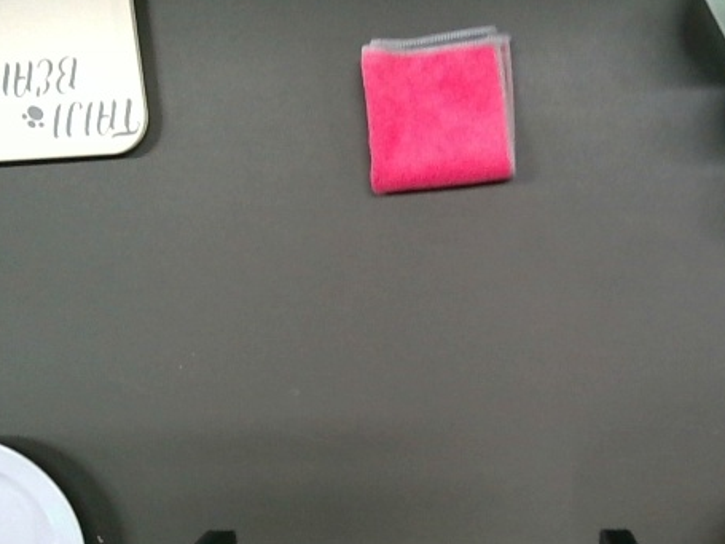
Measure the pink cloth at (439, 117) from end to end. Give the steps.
Real span ≈ 12.4 cm
Opposite edges: (434, 36), (445, 187)
Span in pixels = √((445 - 434)² + (187 - 36)²) = 151 px
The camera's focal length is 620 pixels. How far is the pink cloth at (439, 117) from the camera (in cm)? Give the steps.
Distance from the camera = focal length · real span / span in pixels = 620 · 12.4 / 151 = 50.9 cm
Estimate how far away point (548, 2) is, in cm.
50.1
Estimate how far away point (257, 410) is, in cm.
57.3
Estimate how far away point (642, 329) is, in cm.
53.8
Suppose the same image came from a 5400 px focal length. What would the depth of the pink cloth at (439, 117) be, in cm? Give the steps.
Distance from the camera = focal length · real span / span in pixels = 5400 · 12.4 / 151 = 443.4 cm
